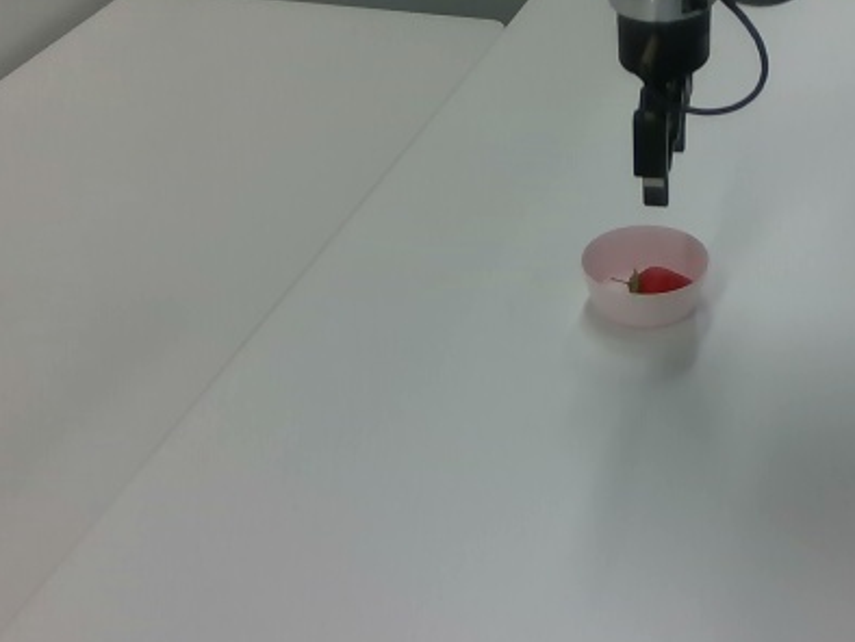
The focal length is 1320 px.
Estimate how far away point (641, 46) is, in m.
1.04
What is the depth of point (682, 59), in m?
1.05
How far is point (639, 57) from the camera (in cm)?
105.2
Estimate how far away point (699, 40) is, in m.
1.04
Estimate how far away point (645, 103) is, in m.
1.07
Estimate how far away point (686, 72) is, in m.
1.05
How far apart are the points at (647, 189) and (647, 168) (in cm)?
3.5
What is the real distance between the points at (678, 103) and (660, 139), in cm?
4.8
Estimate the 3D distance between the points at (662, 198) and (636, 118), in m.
0.09
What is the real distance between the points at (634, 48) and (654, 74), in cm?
2.6
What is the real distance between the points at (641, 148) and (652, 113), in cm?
3.0
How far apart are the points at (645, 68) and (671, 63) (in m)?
0.02
